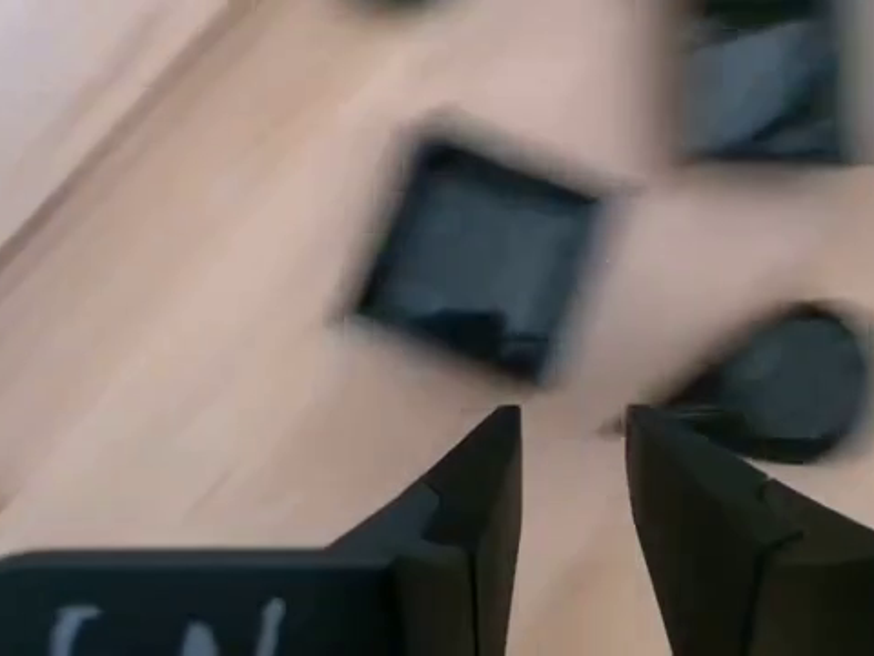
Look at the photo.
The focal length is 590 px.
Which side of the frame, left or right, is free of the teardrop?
left
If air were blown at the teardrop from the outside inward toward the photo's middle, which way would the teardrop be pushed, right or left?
left
